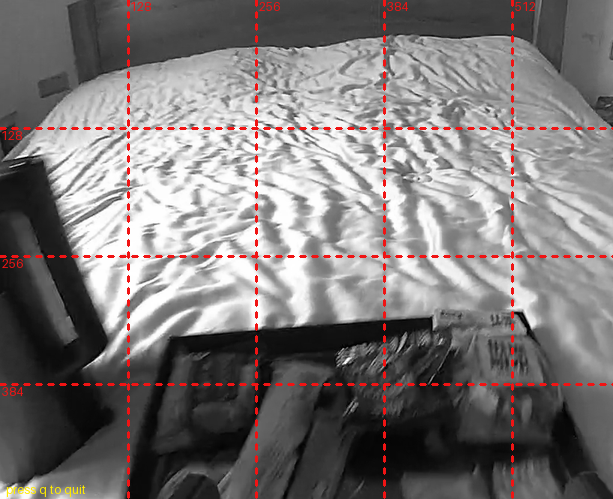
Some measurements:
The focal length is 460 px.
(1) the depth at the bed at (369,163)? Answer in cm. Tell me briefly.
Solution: About 70.6 centimetres.
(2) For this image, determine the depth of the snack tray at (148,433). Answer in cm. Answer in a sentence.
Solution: The depth is 29.6 centimetres.
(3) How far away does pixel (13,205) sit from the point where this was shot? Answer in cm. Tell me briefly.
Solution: 24.1 centimetres.
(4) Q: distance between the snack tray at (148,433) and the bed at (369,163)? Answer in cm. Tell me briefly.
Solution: 52.7 centimetres
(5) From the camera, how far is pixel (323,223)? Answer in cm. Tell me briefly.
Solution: 54.3 centimetres from the camera.
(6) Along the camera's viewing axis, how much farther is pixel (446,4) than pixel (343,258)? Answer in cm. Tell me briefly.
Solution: 91.6 centimetres, approximately.
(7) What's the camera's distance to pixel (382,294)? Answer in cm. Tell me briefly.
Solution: Looks like 41.9 centimetres.
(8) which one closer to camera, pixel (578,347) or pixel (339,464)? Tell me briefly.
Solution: pixel (339,464)
